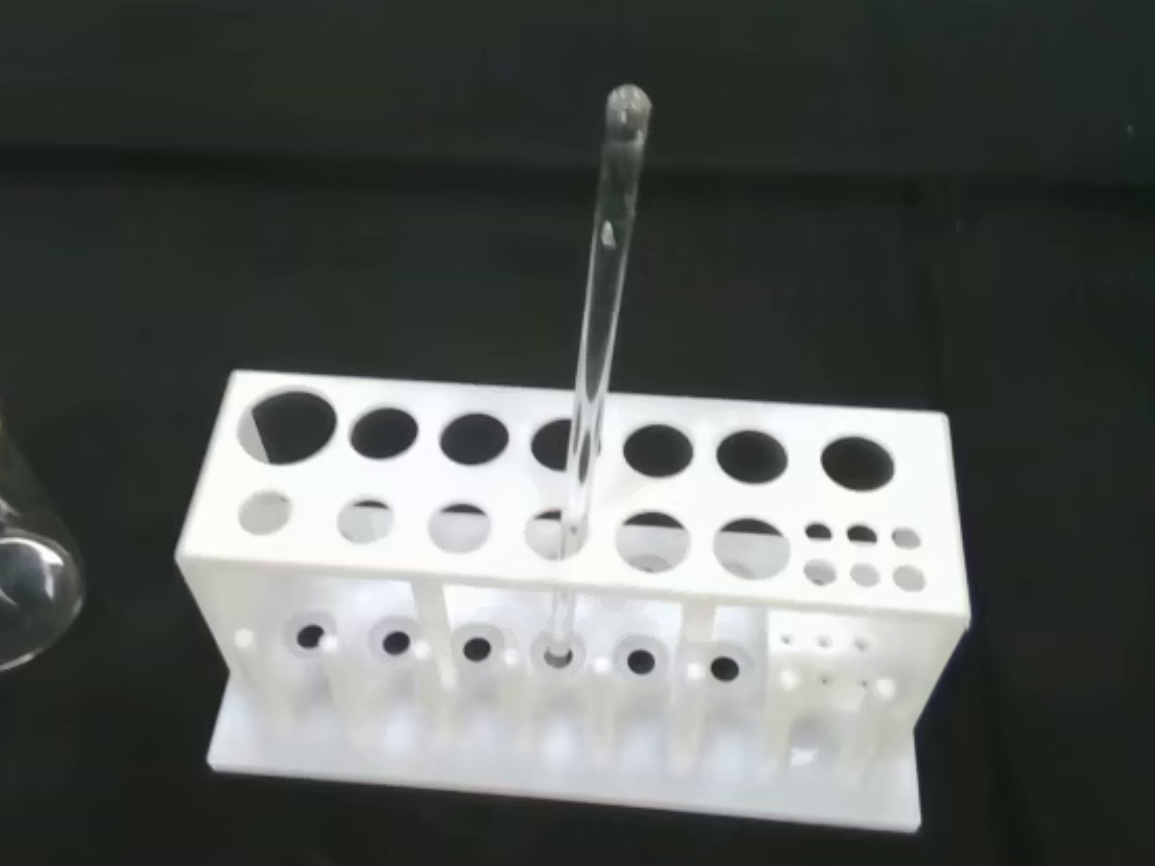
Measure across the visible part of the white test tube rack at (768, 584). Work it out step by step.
True size ≈ 22.5 cm
Edge pixels: (185, 576), (966, 624)
Size in the image = √((966 − 185)² + (624 − 576)²) = 782 px
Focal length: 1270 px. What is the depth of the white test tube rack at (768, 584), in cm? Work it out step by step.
Depth = focal length × true size / size in the image = 1270 × 22.5 / 782 = 36.5 cm
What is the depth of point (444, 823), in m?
0.411
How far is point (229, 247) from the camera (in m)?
0.567
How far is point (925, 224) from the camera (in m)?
0.566
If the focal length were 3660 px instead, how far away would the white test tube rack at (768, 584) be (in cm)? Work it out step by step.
Depth = focal length × true size / size in the image = 3660 × 22.5 / 782 = 105.3 cm
